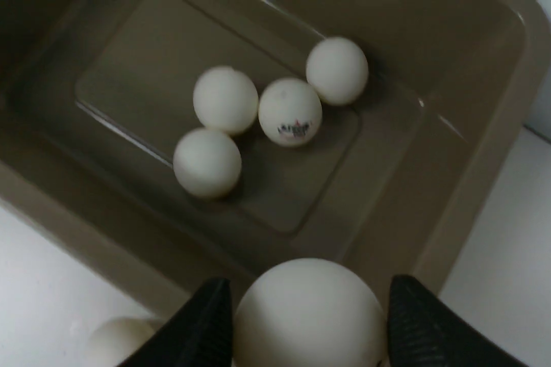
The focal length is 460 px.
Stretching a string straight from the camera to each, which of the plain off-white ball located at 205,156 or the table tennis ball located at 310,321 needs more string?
the plain off-white ball
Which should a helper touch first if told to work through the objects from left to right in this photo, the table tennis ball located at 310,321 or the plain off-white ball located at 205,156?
the plain off-white ball
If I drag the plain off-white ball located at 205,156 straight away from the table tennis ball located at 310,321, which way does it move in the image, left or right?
left
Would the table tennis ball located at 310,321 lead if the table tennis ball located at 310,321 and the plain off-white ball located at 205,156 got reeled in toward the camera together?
yes
